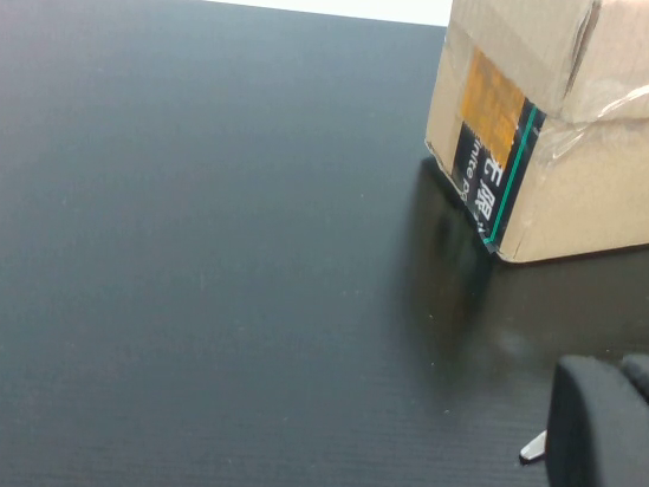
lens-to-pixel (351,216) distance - 364 mm
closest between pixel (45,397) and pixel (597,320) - pixel (45,397)
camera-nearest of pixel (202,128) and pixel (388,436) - pixel (388,436)
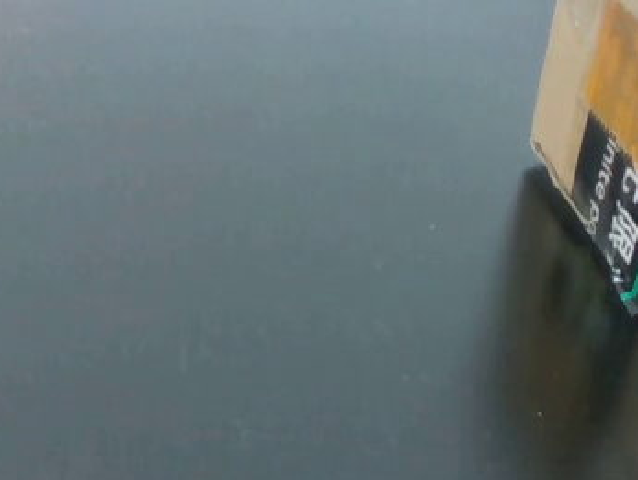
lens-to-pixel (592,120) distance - 366 mm
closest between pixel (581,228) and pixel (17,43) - pixel (581,228)
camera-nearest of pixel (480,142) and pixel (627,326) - pixel (627,326)
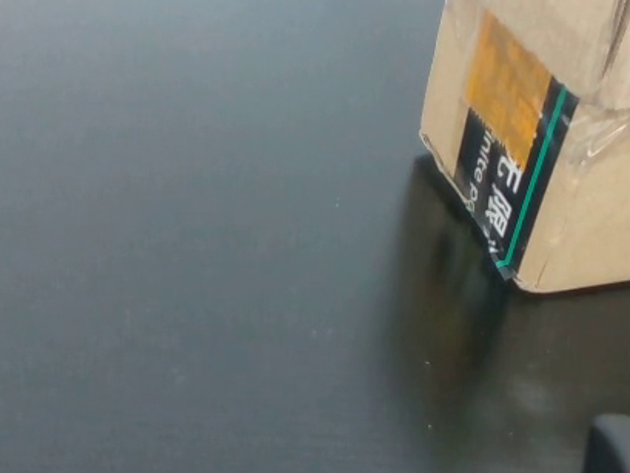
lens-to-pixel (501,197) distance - 349 mm
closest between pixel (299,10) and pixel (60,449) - pixel (60,449)
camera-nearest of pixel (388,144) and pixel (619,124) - pixel (619,124)
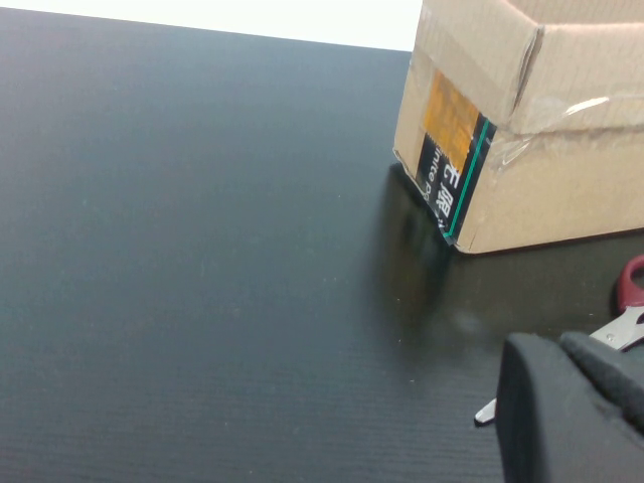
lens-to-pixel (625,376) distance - 92 mm
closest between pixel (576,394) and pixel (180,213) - pixel (576,394)
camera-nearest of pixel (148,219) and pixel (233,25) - pixel (148,219)
